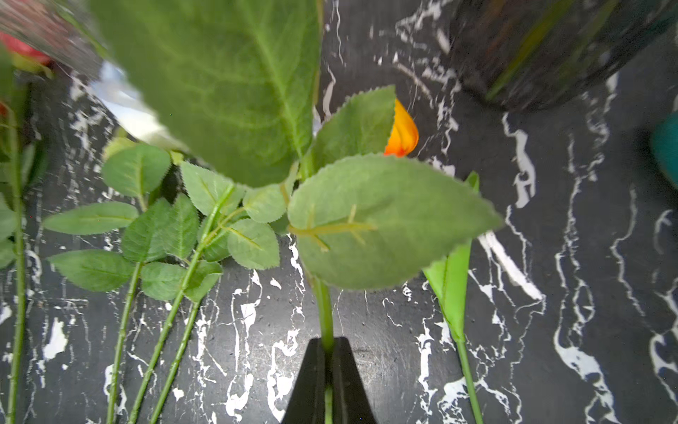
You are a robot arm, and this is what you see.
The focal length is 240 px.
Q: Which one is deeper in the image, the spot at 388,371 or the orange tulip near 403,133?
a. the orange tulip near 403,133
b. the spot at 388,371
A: b. the spot at 388,371
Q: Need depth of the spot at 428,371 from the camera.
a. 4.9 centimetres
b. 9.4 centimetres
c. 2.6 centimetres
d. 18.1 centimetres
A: d. 18.1 centimetres
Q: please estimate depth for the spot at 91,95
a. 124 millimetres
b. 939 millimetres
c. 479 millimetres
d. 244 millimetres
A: d. 244 millimetres
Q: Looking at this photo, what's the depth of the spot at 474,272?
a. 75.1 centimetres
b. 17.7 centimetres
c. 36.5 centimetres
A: b. 17.7 centimetres
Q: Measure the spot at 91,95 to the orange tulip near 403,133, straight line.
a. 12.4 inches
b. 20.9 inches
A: a. 12.4 inches
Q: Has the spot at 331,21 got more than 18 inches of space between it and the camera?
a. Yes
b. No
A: b. No
